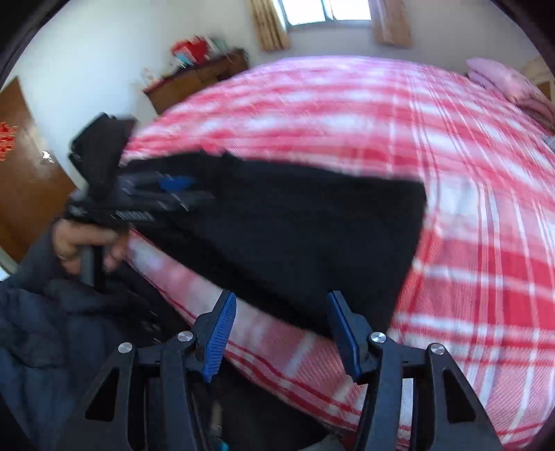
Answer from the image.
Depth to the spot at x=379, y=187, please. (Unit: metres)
0.174

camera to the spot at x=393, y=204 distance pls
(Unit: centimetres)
15.8

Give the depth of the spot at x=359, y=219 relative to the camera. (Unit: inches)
6.4

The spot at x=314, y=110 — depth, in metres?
0.345

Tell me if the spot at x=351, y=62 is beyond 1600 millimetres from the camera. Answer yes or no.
no

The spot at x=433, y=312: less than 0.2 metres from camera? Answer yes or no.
yes

